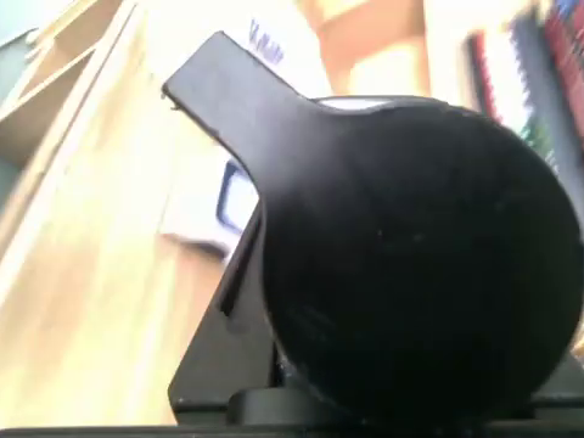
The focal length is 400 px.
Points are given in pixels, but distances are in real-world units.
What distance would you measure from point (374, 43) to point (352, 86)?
4.23 inches

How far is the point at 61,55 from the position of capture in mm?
1012

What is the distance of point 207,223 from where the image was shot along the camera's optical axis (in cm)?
40.3

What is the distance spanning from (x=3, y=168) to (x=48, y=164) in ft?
2.55

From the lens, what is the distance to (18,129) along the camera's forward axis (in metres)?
0.88

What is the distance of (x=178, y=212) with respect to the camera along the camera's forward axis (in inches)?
15.84

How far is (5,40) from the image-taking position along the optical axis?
1.04 metres

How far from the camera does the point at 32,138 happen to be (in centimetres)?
89.6

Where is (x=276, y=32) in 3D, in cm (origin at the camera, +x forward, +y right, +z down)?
(64.4, -2.4, -30.2)

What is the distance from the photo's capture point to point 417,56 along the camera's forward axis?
2.756 feet

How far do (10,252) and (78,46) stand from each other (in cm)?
86.5

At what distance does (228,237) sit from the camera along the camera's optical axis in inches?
16.52

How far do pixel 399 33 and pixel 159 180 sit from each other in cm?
69.3

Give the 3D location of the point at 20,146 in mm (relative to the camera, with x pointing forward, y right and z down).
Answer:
(924, -609, -163)

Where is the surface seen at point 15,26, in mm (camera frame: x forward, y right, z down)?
(1077, -723, -506)

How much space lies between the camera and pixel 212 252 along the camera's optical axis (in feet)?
1.51
